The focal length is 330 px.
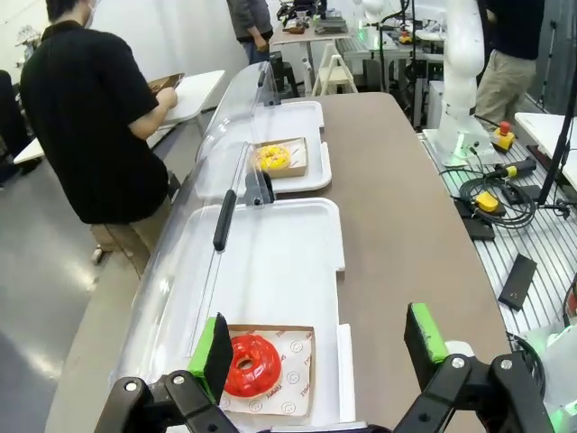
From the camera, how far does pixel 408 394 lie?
0.373 meters

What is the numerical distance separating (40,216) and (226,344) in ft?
10.619

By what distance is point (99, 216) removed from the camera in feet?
2.796

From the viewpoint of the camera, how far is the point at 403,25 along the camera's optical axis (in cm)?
224.0

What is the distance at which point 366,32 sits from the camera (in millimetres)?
2361

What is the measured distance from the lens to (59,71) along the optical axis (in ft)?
1.826

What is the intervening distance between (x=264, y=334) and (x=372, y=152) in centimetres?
52.7

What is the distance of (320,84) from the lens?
2.050 meters

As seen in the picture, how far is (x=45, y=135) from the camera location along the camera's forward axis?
646 millimetres

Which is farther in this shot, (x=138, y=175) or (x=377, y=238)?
(x=138, y=175)

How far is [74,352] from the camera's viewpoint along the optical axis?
56.47 inches

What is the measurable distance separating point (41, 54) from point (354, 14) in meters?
2.657

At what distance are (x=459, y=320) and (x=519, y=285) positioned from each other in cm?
29.1

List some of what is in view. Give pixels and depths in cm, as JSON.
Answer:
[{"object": "red donut", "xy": [251, 363], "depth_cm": 41.9}]

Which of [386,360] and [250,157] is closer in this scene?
[386,360]

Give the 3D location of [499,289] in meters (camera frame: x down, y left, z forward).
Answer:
(0.151, -0.471, 0.608)

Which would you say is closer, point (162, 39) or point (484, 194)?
point (484, 194)

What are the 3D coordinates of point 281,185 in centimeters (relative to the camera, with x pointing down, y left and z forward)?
(-7.5, 1.2, 68.6)
